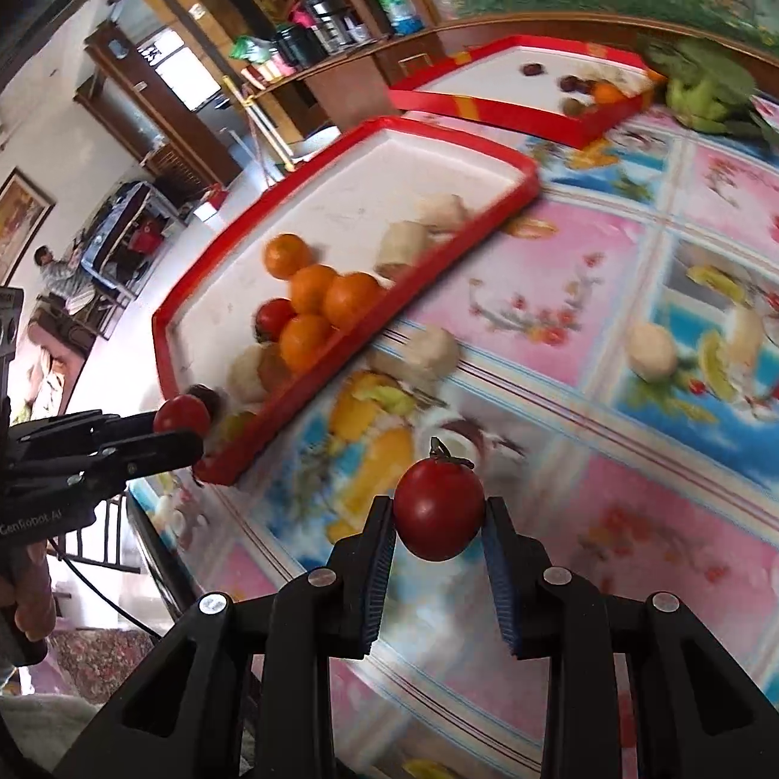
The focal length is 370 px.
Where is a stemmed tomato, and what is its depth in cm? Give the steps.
Pixel: (438, 515)
Opposite edges: (401, 476), (477, 535)
Apparent span = √((477 − 401)² + (535 − 476)²) = 96 px
Real span ≈ 3.0 cm
Depth = focal length × real span / apparent span = 370 × 3.0 / 96 = 11.6 cm
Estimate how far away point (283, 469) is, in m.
0.207
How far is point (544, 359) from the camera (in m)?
0.179
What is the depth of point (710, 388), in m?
0.143
